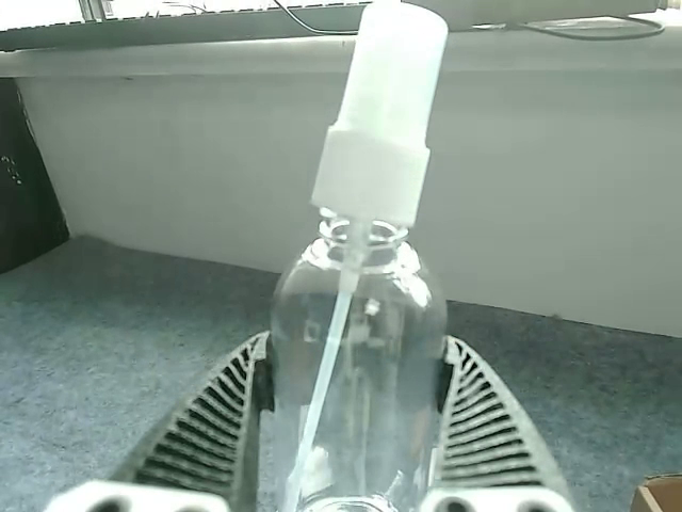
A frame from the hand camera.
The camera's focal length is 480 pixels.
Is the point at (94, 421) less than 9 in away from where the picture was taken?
no

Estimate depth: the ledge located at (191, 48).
18.5 in

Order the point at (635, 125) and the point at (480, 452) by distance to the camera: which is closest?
the point at (480, 452)

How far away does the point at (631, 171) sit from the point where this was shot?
15.8 in

